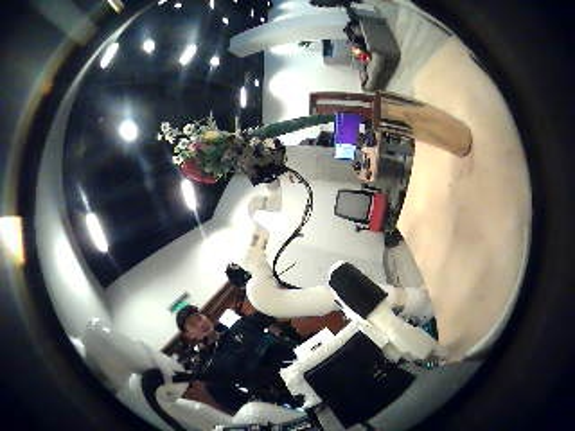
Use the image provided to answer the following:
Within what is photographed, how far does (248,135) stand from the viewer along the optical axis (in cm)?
35.3

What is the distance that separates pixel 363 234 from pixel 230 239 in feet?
7.292

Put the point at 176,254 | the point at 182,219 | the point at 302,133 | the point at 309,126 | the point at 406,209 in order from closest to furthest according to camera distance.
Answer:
the point at 309,126, the point at 406,209, the point at 176,254, the point at 182,219, the point at 302,133

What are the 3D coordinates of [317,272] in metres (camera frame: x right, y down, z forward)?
(0.476, 0.852, 1.804)

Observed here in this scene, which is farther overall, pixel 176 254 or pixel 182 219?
pixel 182 219

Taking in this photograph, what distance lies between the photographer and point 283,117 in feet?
11.485

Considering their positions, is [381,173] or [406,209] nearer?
[406,209]

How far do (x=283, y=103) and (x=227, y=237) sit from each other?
3.911 m

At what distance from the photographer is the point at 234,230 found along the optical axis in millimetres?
2318

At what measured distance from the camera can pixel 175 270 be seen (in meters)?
1.448

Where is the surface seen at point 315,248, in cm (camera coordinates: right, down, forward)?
(49.7, 57.5, 206.2)

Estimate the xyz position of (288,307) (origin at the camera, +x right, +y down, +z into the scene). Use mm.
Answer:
(15, 295, 363)

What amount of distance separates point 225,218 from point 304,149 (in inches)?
76.72

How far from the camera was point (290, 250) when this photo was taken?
2.080m

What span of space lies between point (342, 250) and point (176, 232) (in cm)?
284.2

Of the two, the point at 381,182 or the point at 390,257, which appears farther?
the point at 381,182

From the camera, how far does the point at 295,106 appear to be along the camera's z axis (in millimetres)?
3269

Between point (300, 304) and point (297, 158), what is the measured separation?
2435mm

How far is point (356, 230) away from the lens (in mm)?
1692

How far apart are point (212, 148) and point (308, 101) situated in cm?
410.2

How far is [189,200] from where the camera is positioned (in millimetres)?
2109

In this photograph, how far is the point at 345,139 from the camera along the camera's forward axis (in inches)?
65.38

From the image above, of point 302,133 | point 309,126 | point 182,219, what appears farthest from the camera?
point 302,133
